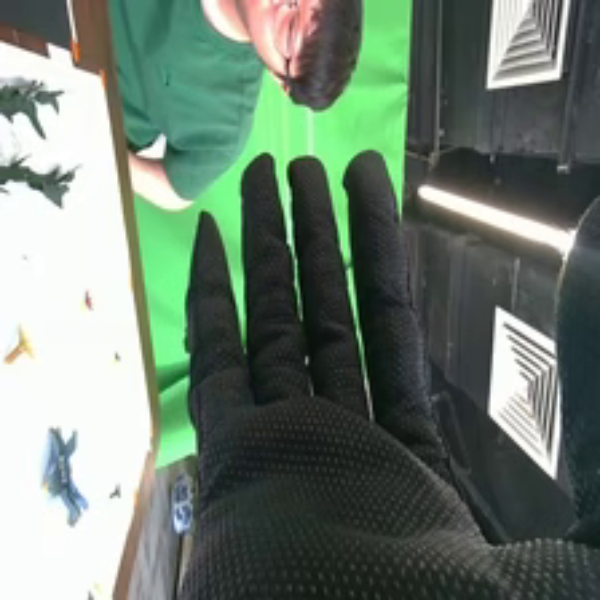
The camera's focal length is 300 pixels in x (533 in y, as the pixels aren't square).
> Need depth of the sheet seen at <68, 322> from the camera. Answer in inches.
10.3 in.
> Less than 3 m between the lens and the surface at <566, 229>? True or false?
True.
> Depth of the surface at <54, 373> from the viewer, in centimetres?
23.7 cm.
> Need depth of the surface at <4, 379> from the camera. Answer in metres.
0.190 m.
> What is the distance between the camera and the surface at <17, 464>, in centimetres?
19.5 cm.
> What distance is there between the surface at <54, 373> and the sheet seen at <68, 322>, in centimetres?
3.3 cm.
